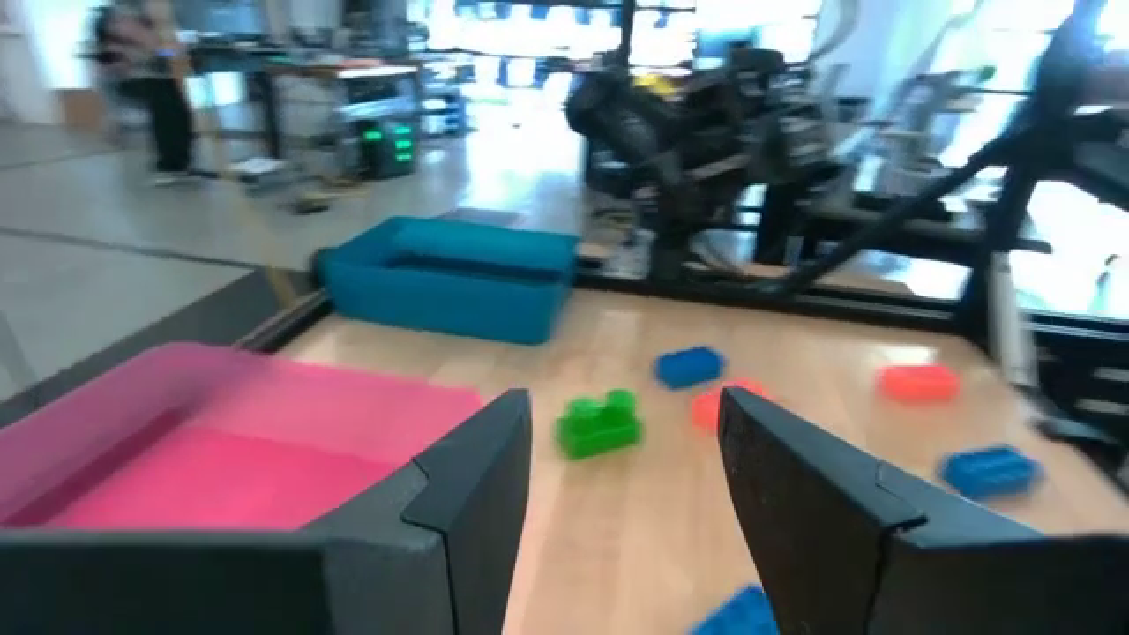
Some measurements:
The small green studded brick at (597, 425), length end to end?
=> ~6.2 centimeters.
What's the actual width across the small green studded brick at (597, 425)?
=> ~4.3 centimeters.
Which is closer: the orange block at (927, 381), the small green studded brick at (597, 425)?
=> The small green studded brick.
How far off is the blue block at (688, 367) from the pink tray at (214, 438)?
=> ~40.0 centimeters.
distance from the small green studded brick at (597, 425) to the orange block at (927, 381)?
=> ~33.5 centimeters.
